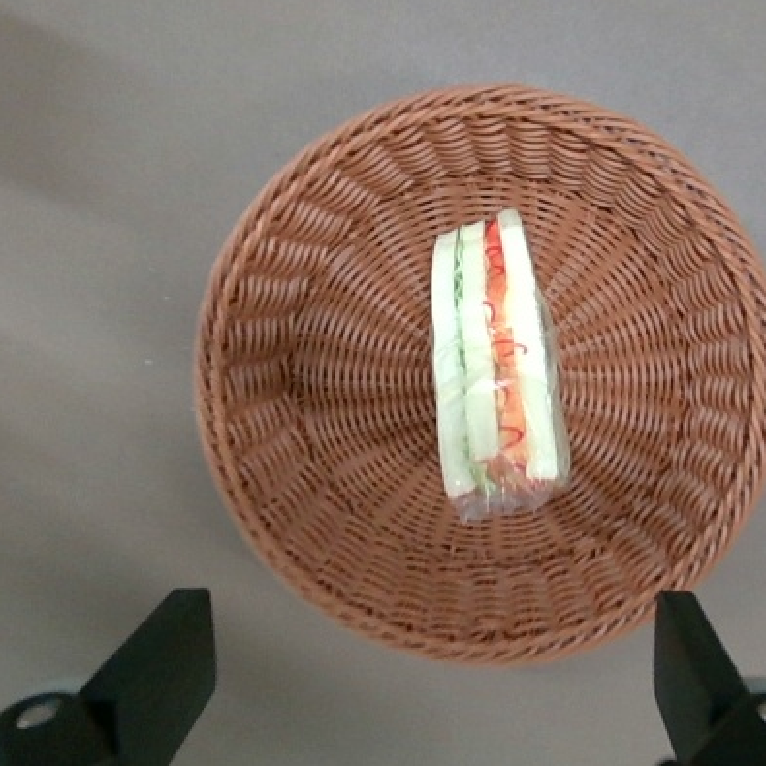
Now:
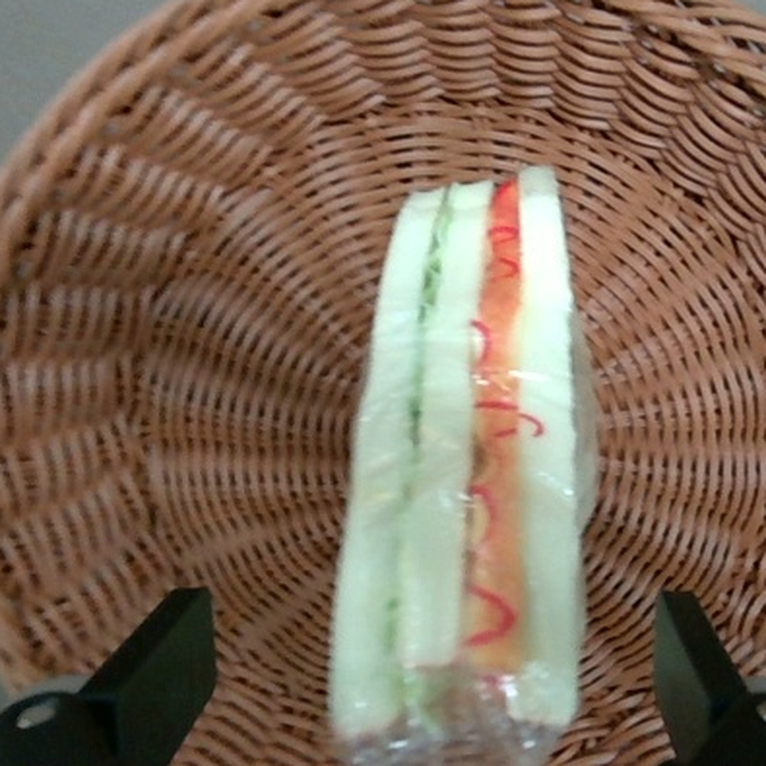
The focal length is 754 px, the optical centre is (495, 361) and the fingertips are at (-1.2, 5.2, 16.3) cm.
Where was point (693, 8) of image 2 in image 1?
[578, 114]
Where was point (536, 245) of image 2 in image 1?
[511, 255]
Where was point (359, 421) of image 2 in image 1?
[433, 360]
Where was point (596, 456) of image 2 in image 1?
[560, 363]
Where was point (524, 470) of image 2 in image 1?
[520, 369]
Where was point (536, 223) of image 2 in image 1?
[510, 243]
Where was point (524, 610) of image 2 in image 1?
[528, 431]
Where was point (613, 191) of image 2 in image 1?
[555, 213]
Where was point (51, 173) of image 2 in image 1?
[244, 258]
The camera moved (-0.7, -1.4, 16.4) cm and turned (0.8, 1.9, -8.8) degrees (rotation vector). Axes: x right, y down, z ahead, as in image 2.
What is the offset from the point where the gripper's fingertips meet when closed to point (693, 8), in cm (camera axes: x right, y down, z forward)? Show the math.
In image 1: (578, 114)
Lens distortion: small
With the camera's turn undone = (578, 114) rotated by (-0.8, -1.9, 8.8) degrees = (588, 140)
Shift in y = 140 − 8 = 132 px
Pixels from centre = 140 − 361 = -221 px
Depth = (focal length × move down − pixels from centre × move ahead) / shift = (754 × (-1.4) − (-221) × 16.4) / 132 = (-1055.6 − (-3624.4)) / 132 = 2568.8 / 132 = 19.5 cm
Right of the camera = (x − centre x) × depth / focal length = (693 − 495) × 19.5 / 754 = 5.1 cm
Down from the camera = (y − centre y) × depth / focal length = (8 − 361) × 19.5 / 754 = -9.1 cm
Offset = (right, down, depth) − fingertips = (5.1, -9.1, 19.5) − (-1.2, 5.2, 16.3) = (6.3, -14.3, 3.2) cm
If I closed now, would that point be between the fingertips? no
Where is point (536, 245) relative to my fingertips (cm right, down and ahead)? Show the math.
In image 1: (511, 255)
Lens distortion: small
With the camera's turn undone = (511, 255) rotated by (-0.8, -1.9, 8.8) degrees = (501, 267)
Shift in x = 501 − 536 = -35 px
Pixels from centre = 501 − 495 = 6 px
Depth = (focal length × move right − pixels from centre × move ahead) / shift = (754 × (-0.7) − 6 × 16.4) / (-35) = (-527.8 − 98.4) / (-35) = -626.2 / (-35) = 17.9 cm
Right of the camera = (x − centre x) × depth / focal length = (536 − 495) × 17.9 / 754 = 1.0 cm
Down from the camera = (y − centre y) × depth / focal length = (245 − 361) × 17.9 / 754 = -2.8 cm
Offset = (right, down, depth) − fingertips = (1.0, -2.8, 17.9) − (-1.2, 5.2, 16.3) = (2.2, -8.0, 1.6) cm
If I closed now, would that point be between the fingertips? no
